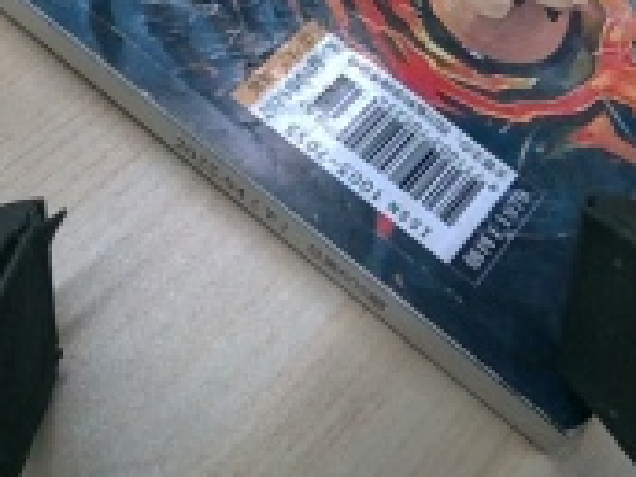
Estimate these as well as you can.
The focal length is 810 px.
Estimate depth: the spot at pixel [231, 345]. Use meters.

0.111 m.

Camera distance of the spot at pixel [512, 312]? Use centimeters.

11.1 cm.

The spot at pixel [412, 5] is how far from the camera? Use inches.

5.2 in.

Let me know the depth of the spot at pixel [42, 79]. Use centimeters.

12.3 cm.

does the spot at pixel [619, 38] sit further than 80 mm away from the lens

Yes.

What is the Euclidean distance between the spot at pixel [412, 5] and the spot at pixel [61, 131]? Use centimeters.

6.0 cm.

